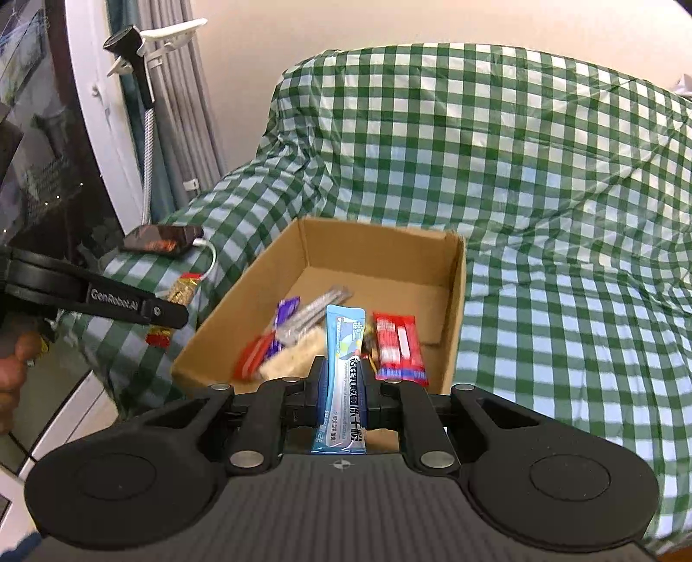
The point at <283, 144> appears at a camera distance of 762 mm.
The point at <120, 488> appears at a camera distance of 39 mm.
In this image, the depth of the point at <321, 372> is roughly 114 mm.
Looking at the point at <179, 157> and the point at <512, 163>, the camera sits closer to the point at <512, 163>.
The photo places the point at <460, 420> at a depth of 77 mm.
The direct distance between the point at <120, 488> and the point at <179, 157> works out to 1000 mm.
The point at <154, 136> has a depth from the camera of 728 mm.
